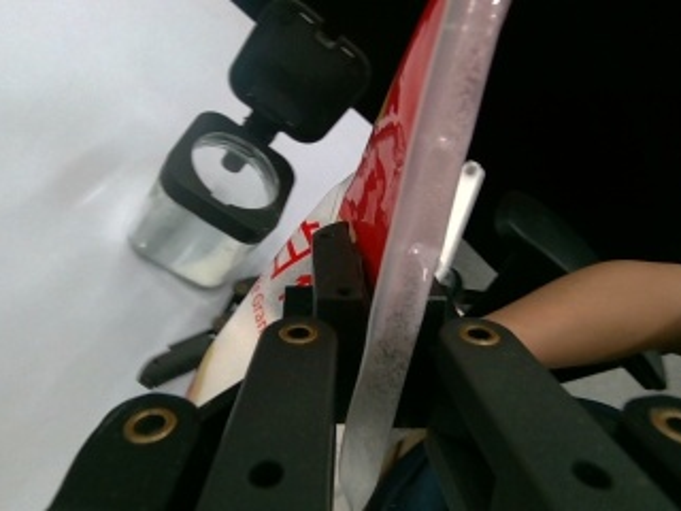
Say the depth of the spot at pixel 133,156.
13.1 inches or so.
How far apart, point to point, are the spot at pixel 47,33 and the spot at pixel 130,128?
Around 3.8 inches, point to point.
The spot at pixel 11,33 is how far from the spot at pixel 133,156?
Best guess: 4.8 inches.
checking depth order, the spot at pixel 130,128 or the spot at pixel 201,243 nearer the camera?
Closer: the spot at pixel 201,243
How far does the spot at pixel 11,33 lie from the point of view of this shot?
Depth: 12.6 inches.
Tell me how far into the scene the spot at pixel 526,282 sits, measured from the camera.
Somewhere near 19.0 inches.
The spot at pixel 403,258 and the spot at pixel 47,33: which is further from the camera?
The spot at pixel 47,33 is further away.
